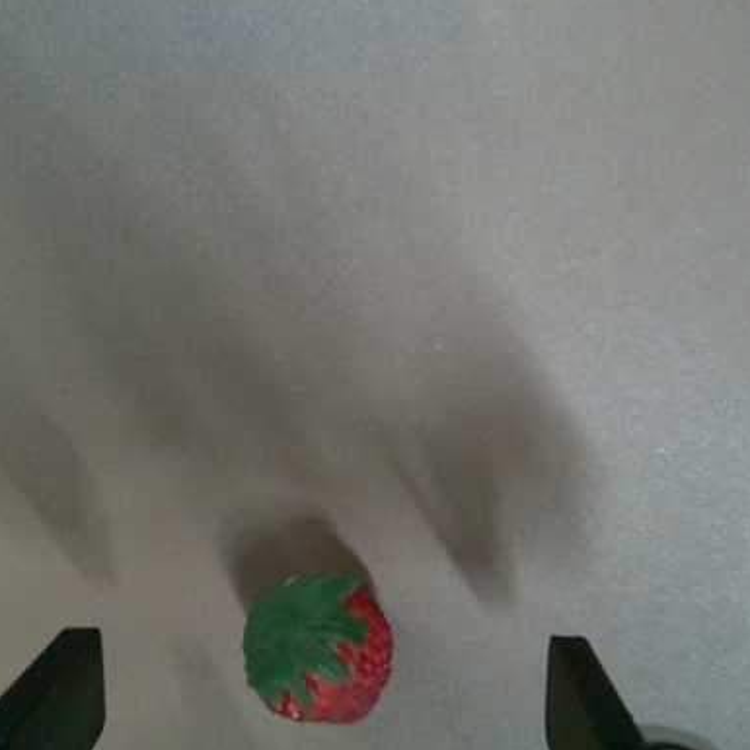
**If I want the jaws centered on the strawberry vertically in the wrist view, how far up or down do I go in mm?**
up 14

